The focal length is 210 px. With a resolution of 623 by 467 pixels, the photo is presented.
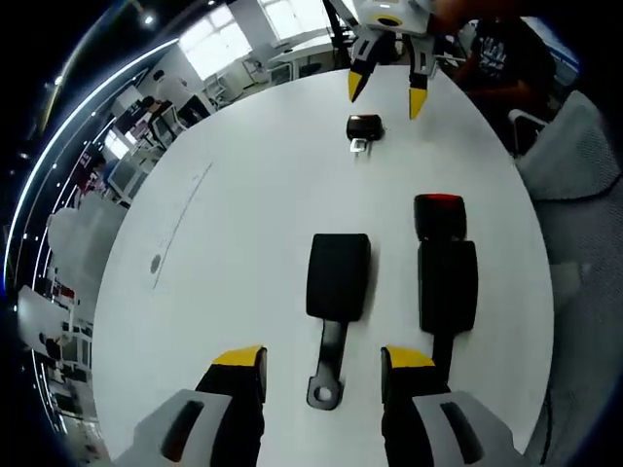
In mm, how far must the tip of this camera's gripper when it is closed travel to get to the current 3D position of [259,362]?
46

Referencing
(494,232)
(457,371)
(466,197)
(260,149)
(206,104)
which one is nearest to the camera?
(457,371)

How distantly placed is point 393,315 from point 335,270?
0.064m

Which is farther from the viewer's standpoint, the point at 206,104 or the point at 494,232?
the point at 206,104

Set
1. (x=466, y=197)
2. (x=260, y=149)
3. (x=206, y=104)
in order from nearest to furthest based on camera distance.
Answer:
1. (x=466, y=197)
2. (x=260, y=149)
3. (x=206, y=104)

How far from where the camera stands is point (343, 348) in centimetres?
16.4

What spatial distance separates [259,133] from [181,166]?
292 mm

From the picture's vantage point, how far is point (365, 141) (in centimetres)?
25.6

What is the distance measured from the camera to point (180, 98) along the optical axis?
68.03 inches

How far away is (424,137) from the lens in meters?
0.240

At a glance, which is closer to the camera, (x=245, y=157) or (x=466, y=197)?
(x=466, y=197)

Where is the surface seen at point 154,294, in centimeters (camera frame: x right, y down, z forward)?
(-30.0, 8.1, 27.7)

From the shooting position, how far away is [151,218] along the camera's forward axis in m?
0.406

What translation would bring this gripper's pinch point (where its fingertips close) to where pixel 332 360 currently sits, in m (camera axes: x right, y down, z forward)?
(0.006, 0.036, 0.043)

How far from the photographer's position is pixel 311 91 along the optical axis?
419 mm

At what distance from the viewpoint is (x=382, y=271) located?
0.604ft

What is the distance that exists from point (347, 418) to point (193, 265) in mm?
281

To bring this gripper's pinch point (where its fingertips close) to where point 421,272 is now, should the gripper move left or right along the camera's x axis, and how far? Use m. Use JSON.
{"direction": "right", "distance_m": 0.074}

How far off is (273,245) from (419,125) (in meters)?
0.284

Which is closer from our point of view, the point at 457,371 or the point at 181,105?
the point at 457,371

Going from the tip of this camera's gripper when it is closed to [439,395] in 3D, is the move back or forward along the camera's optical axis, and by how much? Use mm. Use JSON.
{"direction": "back", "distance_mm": 63}

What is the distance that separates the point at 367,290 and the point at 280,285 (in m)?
0.088

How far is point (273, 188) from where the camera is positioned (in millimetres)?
278

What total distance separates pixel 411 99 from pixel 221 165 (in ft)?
1.198

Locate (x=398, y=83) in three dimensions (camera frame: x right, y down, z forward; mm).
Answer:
(181, -387, 340)

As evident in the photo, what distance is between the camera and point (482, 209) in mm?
174

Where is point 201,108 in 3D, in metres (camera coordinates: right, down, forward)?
(-1.690, -1.989, 2.047)
